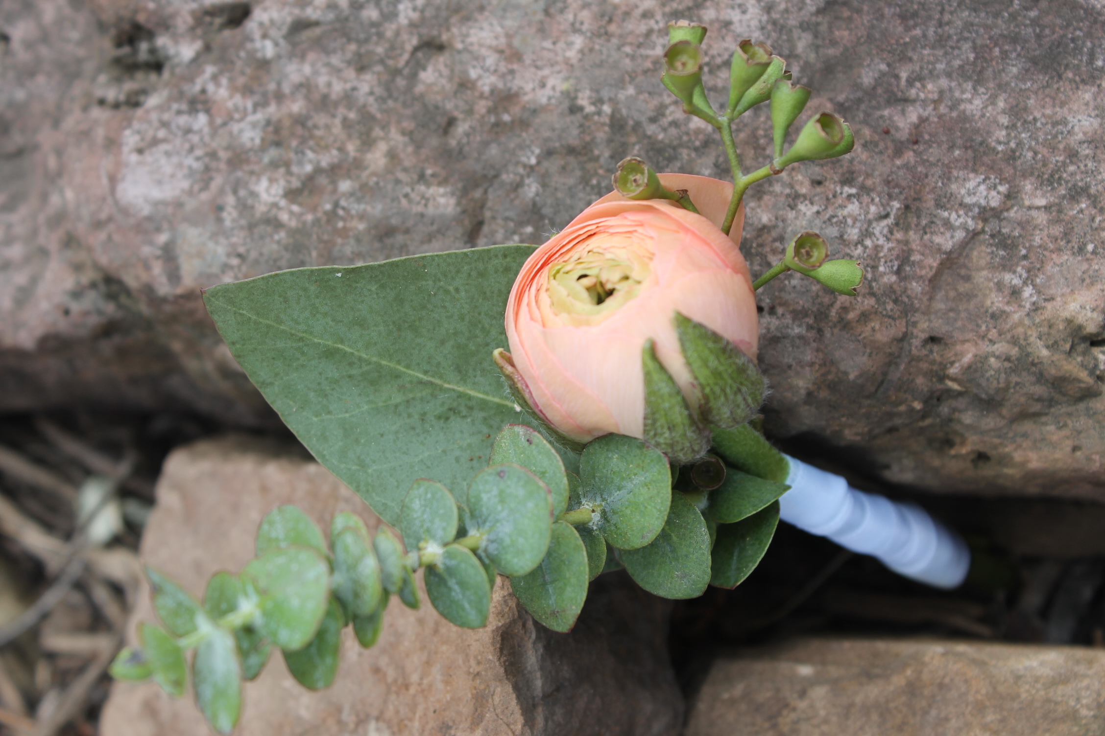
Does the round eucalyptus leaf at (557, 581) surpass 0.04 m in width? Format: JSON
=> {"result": false}
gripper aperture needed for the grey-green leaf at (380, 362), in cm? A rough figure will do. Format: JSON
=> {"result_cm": 4}
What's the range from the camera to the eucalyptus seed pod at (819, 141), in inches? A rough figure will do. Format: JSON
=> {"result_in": 6}
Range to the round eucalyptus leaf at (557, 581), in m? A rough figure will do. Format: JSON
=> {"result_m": 0.17}
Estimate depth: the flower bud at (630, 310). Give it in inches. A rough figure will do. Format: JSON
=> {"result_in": 6}
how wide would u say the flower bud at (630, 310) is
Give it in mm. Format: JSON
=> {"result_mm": 39}
